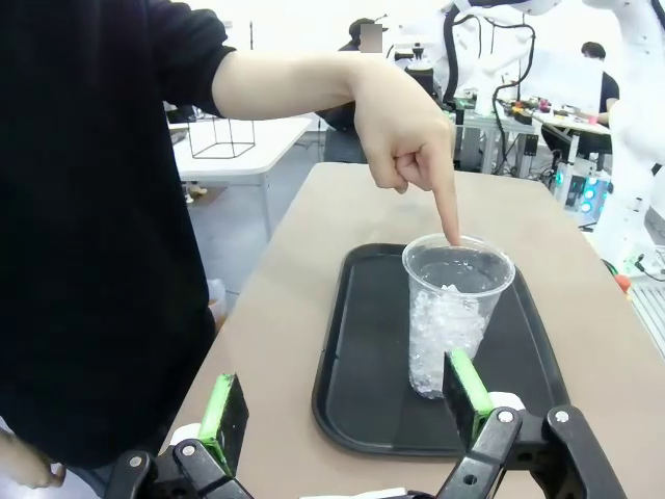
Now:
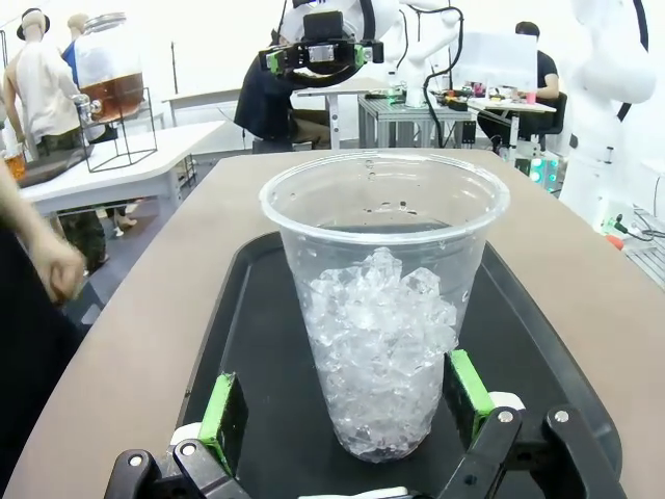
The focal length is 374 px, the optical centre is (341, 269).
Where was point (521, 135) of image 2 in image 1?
[580, 152]
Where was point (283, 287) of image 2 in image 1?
[378, 287]
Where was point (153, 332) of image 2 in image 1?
[288, 308]
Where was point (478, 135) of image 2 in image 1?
[540, 144]
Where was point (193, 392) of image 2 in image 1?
[327, 349]
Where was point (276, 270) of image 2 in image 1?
[373, 274]
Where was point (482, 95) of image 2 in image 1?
[547, 110]
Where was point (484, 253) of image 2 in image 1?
[516, 280]
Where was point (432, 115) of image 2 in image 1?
[498, 125]
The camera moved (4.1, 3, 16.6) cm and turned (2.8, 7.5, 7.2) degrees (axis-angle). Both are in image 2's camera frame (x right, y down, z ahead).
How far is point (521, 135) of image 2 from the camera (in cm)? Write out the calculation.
Same point in image 1: (580, 152)
Lens distortion: too large to triangulate
Estimated depth ≈ 240.0 cm
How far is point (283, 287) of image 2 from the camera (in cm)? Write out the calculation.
Same point in image 1: (378, 287)
Lens distortion: small
Without the rotation = (378, 287) rotated by (-2.8, -7.5, -7.2) degrees = (332, 304)
Shift in x = 332 − 283 = 49 px
Pixels from centre = 332 − 341 = -9 px
Depth = (focal length × move right − pixels from centre × move ahead) / shift = (374 × 4.1 − (-9) × 16.6) / 49 = (1533.4 − (-149.4)) / 49 = 1682.8 / 49 = 34.3 cm
